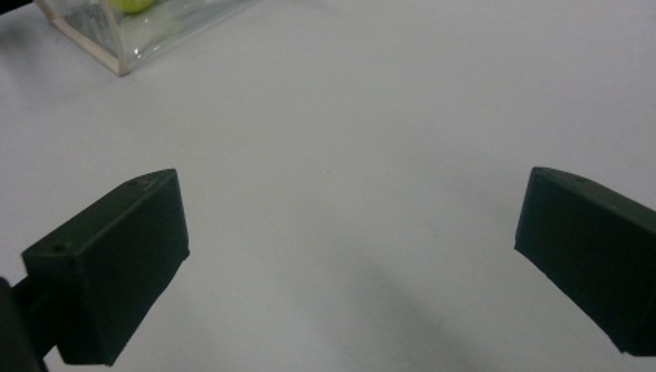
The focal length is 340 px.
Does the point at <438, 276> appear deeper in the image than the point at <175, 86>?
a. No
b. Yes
a
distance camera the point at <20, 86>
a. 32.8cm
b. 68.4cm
a
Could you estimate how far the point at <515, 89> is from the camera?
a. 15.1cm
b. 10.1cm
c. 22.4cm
c
